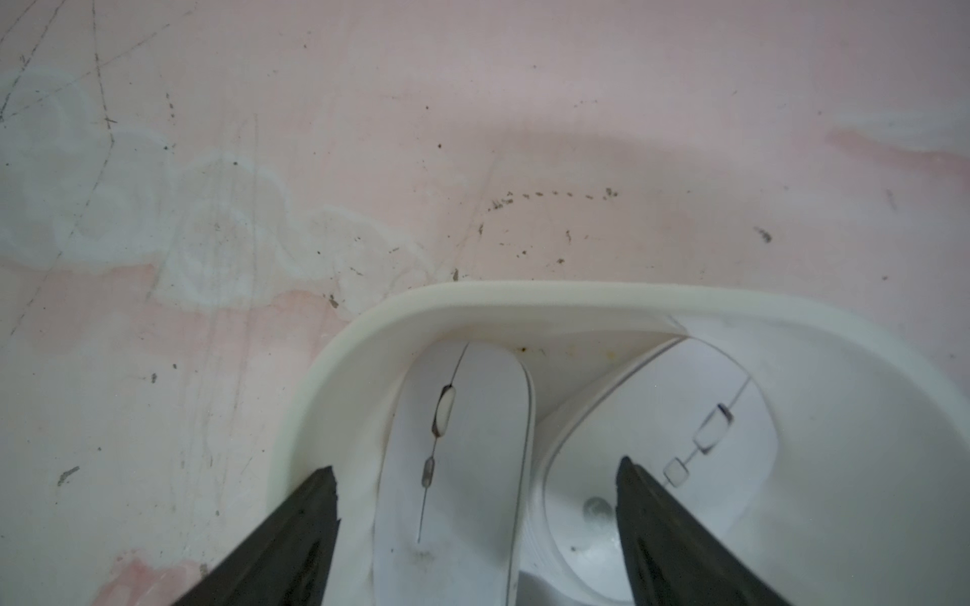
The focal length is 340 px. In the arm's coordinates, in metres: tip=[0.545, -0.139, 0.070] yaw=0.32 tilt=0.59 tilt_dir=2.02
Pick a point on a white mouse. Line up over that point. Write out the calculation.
White mouse: at (472, 399)
Where the gripper would land: (480, 475)
Offset right in the image ≈ -0.003 m
Offset up in the image ≈ 0.020 m
Image right, in the arm's axes = (cos(yaw), sin(yaw)) = (cos(0.32), sin(0.32)) = (0.949, 0.315)
Image up, in the arm's axes = (-sin(yaw), cos(yaw)) = (-0.315, 0.949)
Move = offset right × image right + offset up × image up = -0.003 × (0.949, 0.315) + 0.020 × (-0.315, 0.949) = (-0.009, 0.018) m
Goal = tip + move = (0.545, -0.139) + (-0.009, 0.018) = (0.536, -0.121) m
Distance to move = √((-0.009)² + 0.018²) = 0.02012 m
Lined up to begin with (within 0.02 m)? 0.02012 ≥ 0.02, so no
